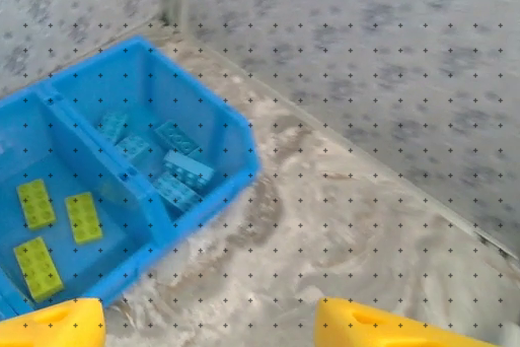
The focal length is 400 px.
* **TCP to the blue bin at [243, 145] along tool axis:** 15 in
